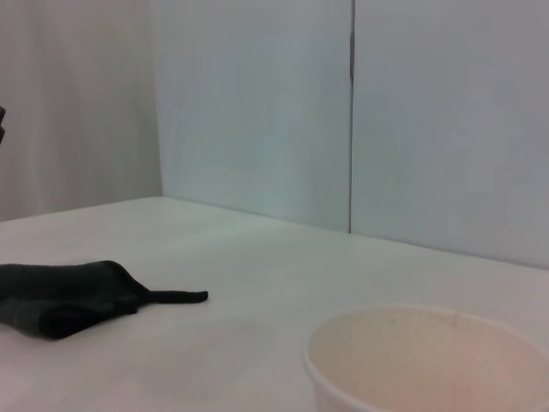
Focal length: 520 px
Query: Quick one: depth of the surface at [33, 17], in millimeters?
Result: 1128 millimeters
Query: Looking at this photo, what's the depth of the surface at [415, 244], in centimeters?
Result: 54.5 centimeters
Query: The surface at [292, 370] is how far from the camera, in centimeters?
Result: 30.3 centimeters
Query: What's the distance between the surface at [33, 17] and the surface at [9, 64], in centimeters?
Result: 13.1 centimeters
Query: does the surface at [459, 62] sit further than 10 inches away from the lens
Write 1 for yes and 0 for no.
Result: 1
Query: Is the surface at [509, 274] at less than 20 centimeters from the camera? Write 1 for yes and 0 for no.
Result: 0
